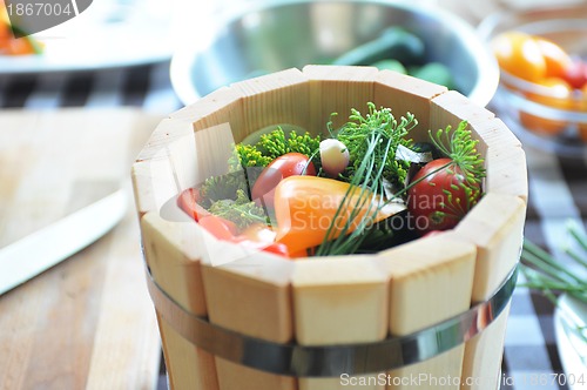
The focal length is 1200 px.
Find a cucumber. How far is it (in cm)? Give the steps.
Location: (385, 48)
Edge pixels: (332, 61), (423, 42)
Apparent size = sqrt((423 - 332)**2 + (61 - 42)**2) = 93 px
Actual size ~ 8.8 cm
Depth = focal length * actual size / apparent size = 1200 * 8.8 / 93 = 113.5 cm
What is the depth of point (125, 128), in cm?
112.4
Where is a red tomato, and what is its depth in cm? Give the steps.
Location: (440, 196)
Edge pixels: (418, 229), (458, 167)
Apparent size = sqrt((458 - 418)**2 + (229 - 167)**2) = 74 px
Actual size ~ 4.5 cm
Depth = focal length * actual size / apparent size = 1200 * 4.5 / 74 = 73.0 cm
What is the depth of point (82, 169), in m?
1.07
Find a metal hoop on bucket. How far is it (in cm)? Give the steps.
Location: (341, 352)
Edge pixels: (186, 338), (499, 314)
Apparent size = sqrt((499 - 186)**2 + (338 - 314)**2) = 314 px
Actual size ~ 17.5 cm
Depth = focal length * actual size / apparent size = 1200 * 17.5 / 314 = 66.9 cm
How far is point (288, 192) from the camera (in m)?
0.71
